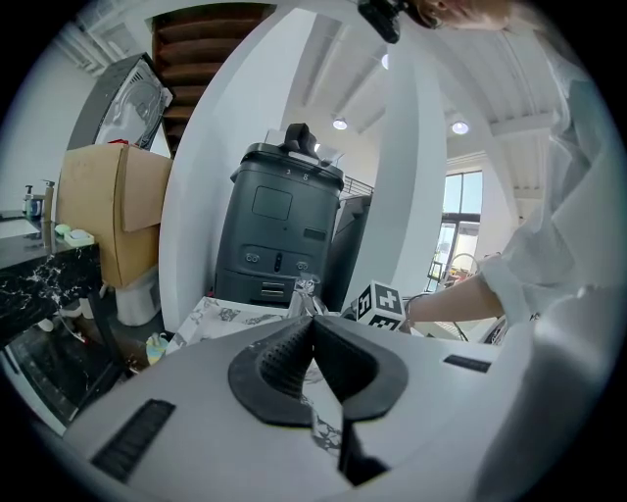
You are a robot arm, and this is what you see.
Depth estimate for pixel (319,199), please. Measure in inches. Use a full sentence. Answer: Pixel (319,199) lies at roughly 27 inches from the camera.
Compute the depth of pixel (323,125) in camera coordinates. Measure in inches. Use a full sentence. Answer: Pixel (323,125) appears at a camera distance of 174 inches.
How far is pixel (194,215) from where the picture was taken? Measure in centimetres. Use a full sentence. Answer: Looking through the camera, pixel (194,215) is about 54 centimetres away.
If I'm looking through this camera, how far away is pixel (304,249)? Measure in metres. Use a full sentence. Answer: Pixel (304,249) sits 0.69 metres from the camera.
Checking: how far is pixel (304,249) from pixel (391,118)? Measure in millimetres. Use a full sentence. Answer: Measured point to point, pixel (304,249) and pixel (391,118) are 788 millimetres apart.
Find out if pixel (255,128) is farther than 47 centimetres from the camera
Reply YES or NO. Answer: YES
